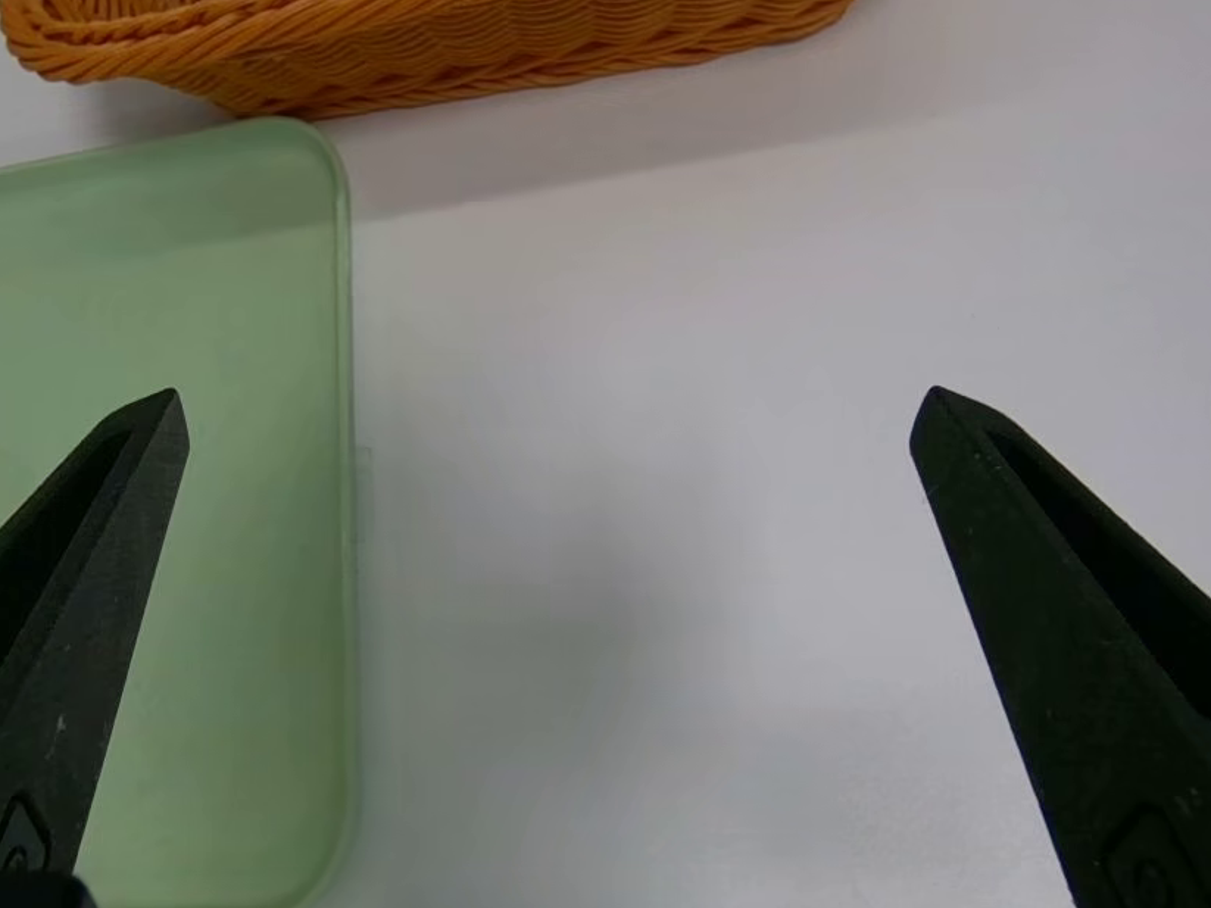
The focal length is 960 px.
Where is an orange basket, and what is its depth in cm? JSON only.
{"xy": [230, 11], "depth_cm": 26.4}
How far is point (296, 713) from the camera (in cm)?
28.5
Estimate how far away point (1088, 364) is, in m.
0.270
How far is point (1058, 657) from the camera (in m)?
0.086
